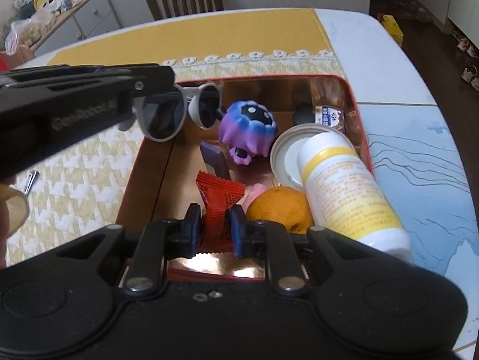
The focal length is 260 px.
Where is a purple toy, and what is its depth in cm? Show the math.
Location: (247, 128)
Edge pixels: (234, 161), (258, 104)
Size in the image = √((258 − 234)² + (161 − 104)²) = 62 px
Real size ≈ 5.5 cm
Depth = focal length × real size ÷ size in the image = 260 × 5.5 ÷ 62 = 23.1 cm
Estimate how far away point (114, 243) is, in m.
0.076
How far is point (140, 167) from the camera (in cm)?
21.0
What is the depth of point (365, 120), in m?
0.258
